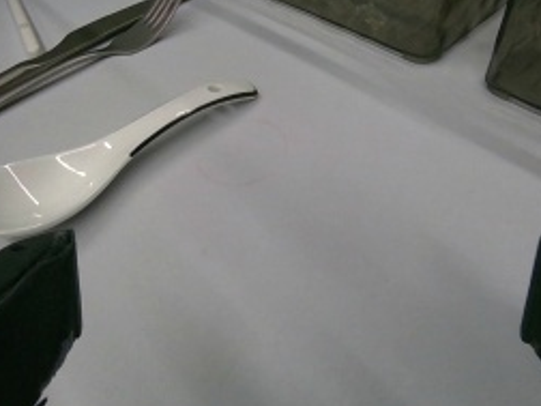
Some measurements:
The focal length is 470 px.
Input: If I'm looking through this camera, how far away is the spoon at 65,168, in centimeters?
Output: 18.9 cm
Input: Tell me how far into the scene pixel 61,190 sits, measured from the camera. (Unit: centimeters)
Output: 18.7 cm
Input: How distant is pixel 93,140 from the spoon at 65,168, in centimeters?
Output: 3.1 cm
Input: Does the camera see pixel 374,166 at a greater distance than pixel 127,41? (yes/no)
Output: no
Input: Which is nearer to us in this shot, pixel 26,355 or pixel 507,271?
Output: pixel 26,355
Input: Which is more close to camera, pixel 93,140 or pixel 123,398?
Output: pixel 123,398
